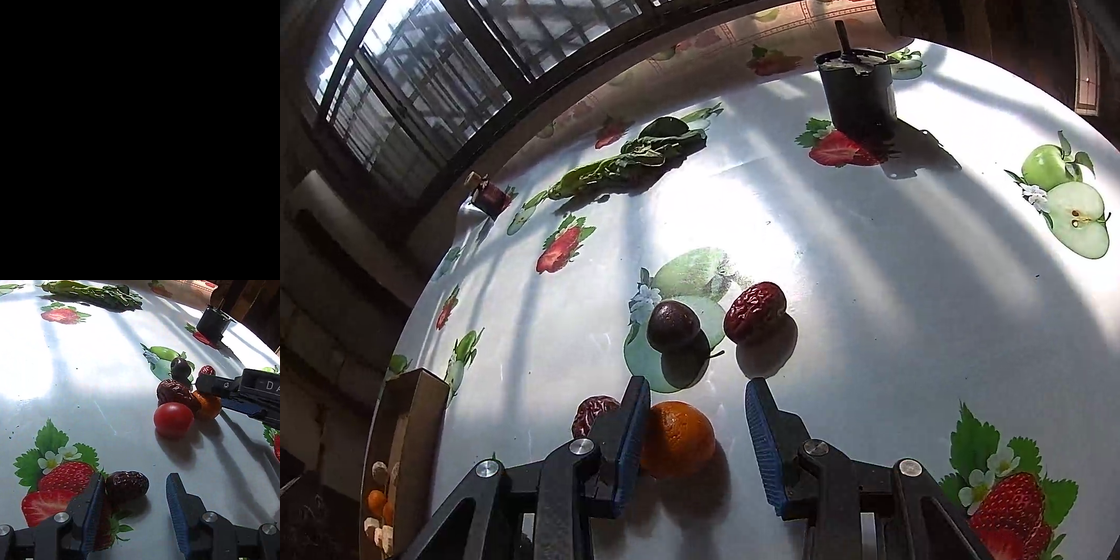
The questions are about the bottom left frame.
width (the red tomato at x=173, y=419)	31mm
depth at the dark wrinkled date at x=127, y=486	119mm
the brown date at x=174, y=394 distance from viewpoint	175mm
